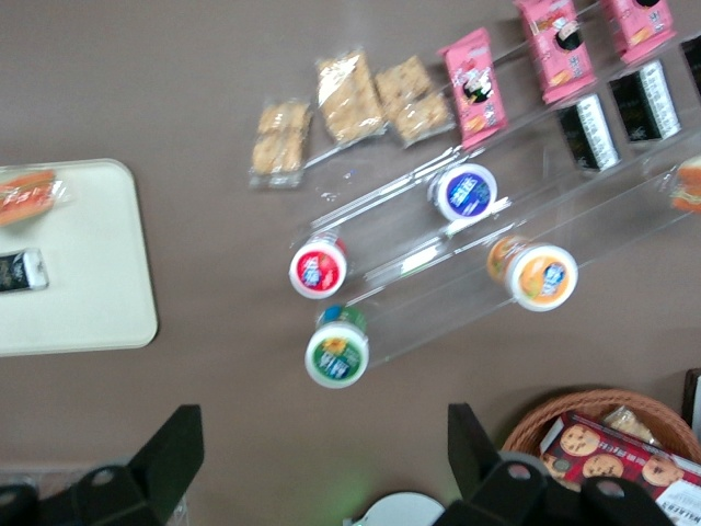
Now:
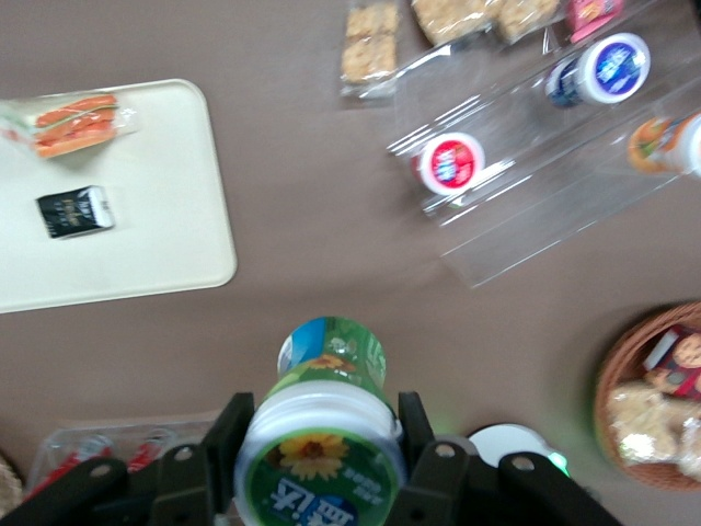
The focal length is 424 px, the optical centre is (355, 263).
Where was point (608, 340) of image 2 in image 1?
[512, 418]
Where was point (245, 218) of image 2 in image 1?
[168, 286]
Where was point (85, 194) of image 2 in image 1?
[20, 258]
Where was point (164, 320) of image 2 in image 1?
[91, 373]
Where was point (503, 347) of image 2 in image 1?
[409, 419]
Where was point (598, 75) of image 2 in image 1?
[450, 199]
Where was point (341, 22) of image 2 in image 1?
[258, 116]
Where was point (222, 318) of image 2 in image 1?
[145, 375]
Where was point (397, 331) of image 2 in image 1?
[307, 397]
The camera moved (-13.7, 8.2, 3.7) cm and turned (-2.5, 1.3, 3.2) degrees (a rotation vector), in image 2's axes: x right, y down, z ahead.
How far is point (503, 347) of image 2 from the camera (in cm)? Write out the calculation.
Same point in image 1: (409, 419)
Lens distortion: small
With the camera's turn undone = (409, 419) rotated by (2.5, -1.3, -3.2) degrees = (406, 395)
Disparity in x = 406 - 503 = -97 px
Pixels from centre = 406 - 355 = 51 px
Depth = (focal length * move right - pixels from centre * move ahead) / disparity = (424 * (-13.7) - 51 * 3.7) / (-97) = (-5808.8 - 188.7) / (-97) = -5997.5 / (-97) = 61.8 cm
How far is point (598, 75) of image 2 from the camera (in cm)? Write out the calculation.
Same point in image 1: (450, 199)
Lens distortion: small
With the camera's turn undone = (450, 199) rotated by (2.5, -1.3, -3.2) degrees = (436, 175)
Disparity in x = 436 - 598 = -162 px
Pixels from centre = 436 - 355 = 81 px
Depth = (focal length * move right - pixels from centre * move ahead) / disparity = (424 * (-13.7) - 81 * 3.7) / (-162) = (-5808.8 - 299.7) / (-162) = -6108.5 / (-162) = 37.7 cm
